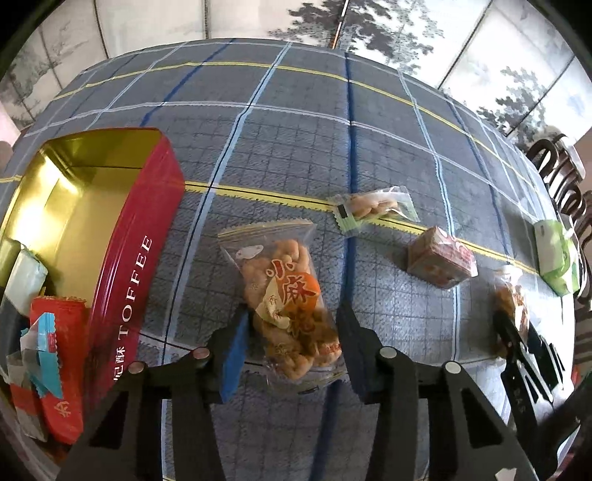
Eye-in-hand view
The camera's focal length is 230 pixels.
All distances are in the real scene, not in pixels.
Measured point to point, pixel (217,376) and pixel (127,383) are 3.5 centimetres apart.
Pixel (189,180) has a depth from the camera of 15.2 centimetres.
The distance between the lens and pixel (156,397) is 5.9 centimetres.
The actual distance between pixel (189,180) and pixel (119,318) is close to 10.9 centimetres.
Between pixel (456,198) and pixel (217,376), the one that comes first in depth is pixel (217,376).
